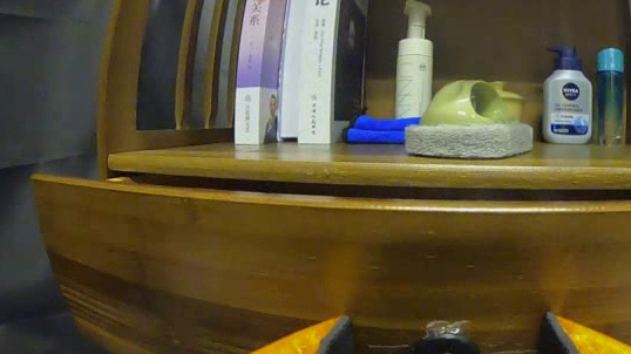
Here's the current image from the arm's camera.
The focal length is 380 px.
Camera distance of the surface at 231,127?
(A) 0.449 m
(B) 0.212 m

A

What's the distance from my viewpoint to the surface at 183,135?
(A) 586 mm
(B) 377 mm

B

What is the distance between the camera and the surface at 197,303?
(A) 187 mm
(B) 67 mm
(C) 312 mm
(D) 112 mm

A

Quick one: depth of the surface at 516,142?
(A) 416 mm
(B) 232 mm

B

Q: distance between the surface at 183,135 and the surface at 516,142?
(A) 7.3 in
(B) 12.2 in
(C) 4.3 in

B

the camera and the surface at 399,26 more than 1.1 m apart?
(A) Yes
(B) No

B

